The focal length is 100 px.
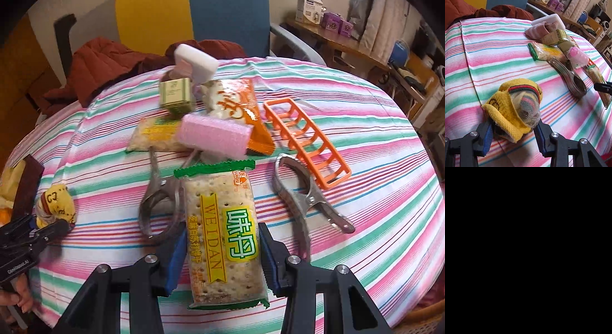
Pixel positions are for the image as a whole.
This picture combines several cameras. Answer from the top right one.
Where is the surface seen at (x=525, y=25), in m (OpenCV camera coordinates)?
(-0.006, -0.209, 0.328)

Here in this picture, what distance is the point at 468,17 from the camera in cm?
25.5

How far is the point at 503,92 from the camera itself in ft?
0.32

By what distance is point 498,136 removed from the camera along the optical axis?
4.16 inches

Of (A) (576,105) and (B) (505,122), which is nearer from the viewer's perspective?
(B) (505,122)

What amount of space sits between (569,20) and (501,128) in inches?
44.06

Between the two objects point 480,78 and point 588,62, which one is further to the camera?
point 588,62

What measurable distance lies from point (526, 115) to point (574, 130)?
0.12 meters

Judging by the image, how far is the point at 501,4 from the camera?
631 mm

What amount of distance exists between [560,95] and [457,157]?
0.19 metres

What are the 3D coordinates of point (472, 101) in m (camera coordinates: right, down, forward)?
(-0.072, 0.023, 0.115)

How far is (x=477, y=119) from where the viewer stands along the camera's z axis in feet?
0.35

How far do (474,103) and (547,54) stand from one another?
184 millimetres

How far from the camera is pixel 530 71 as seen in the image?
19.4cm

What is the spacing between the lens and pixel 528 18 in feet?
1.42

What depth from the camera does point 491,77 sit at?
151 millimetres

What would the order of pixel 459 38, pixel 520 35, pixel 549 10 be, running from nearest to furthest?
pixel 459 38 → pixel 520 35 → pixel 549 10

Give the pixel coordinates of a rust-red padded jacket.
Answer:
(450,8)
